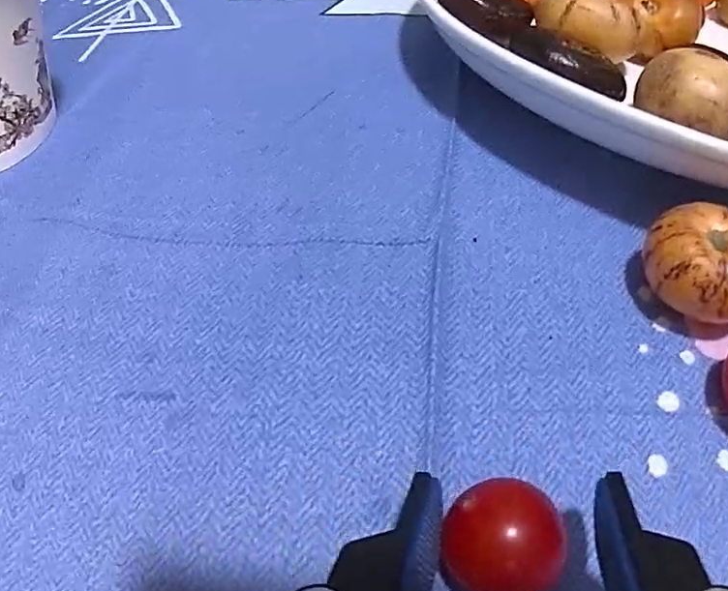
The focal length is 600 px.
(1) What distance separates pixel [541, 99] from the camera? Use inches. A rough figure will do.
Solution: 7in
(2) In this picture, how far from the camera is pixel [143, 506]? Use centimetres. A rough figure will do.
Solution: 14cm
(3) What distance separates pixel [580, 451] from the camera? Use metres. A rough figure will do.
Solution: 0.14m
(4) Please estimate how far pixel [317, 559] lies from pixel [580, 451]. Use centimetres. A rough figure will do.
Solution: 7cm
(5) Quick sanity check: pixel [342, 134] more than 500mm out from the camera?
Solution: no
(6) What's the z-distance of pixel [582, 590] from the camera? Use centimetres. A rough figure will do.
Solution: 12cm
